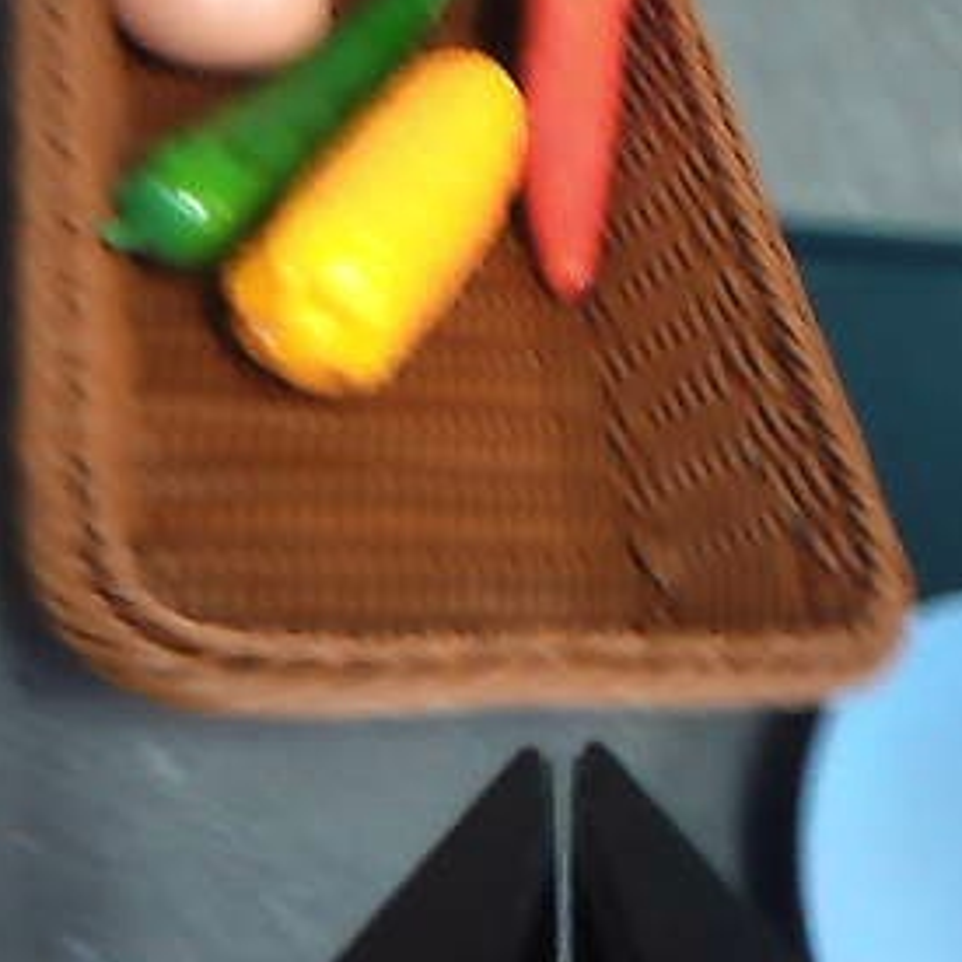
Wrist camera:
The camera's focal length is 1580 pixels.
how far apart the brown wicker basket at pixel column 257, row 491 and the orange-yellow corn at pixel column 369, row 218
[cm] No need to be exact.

7 cm.

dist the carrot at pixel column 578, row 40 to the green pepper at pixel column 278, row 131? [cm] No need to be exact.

10 cm.

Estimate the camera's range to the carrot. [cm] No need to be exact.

46 cm.

